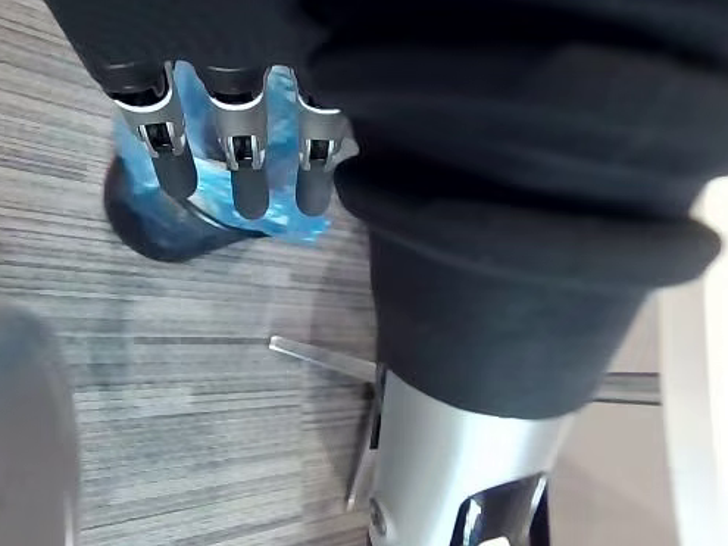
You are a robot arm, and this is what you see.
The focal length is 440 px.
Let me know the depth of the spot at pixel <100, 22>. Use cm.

7.2cm

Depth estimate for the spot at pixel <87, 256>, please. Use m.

0.506m

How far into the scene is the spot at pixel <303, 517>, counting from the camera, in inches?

25.9in

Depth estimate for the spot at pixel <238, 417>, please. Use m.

0.610m

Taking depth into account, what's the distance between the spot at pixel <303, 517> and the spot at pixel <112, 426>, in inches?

12.3in

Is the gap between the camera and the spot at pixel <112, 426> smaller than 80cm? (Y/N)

Y

